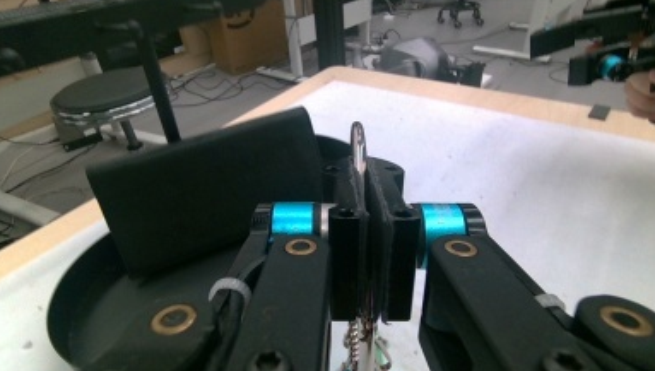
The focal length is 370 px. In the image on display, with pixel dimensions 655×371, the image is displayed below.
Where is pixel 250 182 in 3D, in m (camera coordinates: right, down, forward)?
(-0.067, -0.003, 0.326)

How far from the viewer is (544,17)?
88.22 inches

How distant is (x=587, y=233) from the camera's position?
311 millimetres

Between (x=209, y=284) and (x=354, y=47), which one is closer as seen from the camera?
(x=209, y=284)

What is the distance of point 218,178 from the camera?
31.6 centimetres

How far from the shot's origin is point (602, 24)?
319mm

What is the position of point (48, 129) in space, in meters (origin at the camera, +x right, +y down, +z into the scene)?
(-1.581, -0.320, 2.086)

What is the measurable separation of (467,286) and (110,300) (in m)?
0.309

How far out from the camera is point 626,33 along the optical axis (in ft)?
1.032

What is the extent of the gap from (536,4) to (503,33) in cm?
61.9

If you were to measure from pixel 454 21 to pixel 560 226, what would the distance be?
127.27 inches

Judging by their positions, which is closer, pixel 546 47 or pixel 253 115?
pixel 546 47

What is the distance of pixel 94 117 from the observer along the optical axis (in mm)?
952

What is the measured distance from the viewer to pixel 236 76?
99.18 inches

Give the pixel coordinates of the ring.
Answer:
(358, 151)

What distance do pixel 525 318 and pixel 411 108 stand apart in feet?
1.622

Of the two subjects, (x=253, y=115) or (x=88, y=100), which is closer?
(x=253, y=115)

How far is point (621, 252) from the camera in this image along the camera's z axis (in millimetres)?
292
